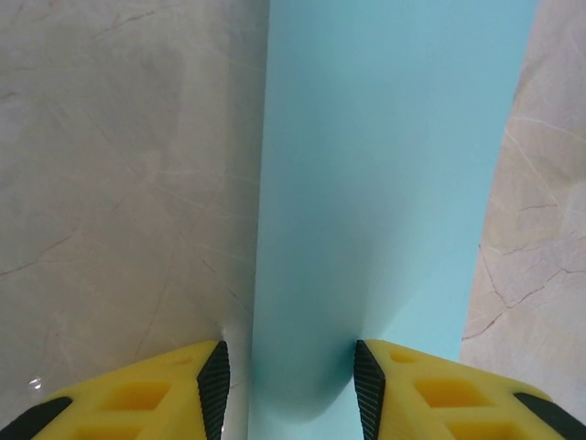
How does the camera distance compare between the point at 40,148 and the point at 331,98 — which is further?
the point at 331,98

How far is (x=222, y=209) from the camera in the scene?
0.268ft

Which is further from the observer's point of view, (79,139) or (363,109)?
(363,109)

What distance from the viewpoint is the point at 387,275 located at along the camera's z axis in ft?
0.360

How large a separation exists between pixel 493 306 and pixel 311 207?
0.100 metres

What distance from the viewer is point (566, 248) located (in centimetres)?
15.5

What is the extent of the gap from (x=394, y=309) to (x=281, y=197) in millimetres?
57

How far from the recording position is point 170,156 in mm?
73

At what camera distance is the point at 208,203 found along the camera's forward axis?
8.0 centimetres

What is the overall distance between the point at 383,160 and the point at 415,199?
1.8 centimetres

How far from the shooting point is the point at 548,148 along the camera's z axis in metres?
0.129

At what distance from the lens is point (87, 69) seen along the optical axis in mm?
63

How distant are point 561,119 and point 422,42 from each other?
74 mm

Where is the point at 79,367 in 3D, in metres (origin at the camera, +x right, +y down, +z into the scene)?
(-0.045, 0.032, 0.078)

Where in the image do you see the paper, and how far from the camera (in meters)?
[394,165], 0.099 meters

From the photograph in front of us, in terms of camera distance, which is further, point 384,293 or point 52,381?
point 384,293

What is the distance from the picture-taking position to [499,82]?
108mm

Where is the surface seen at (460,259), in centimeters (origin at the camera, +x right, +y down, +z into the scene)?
(6.0, 1.3, 12.4)
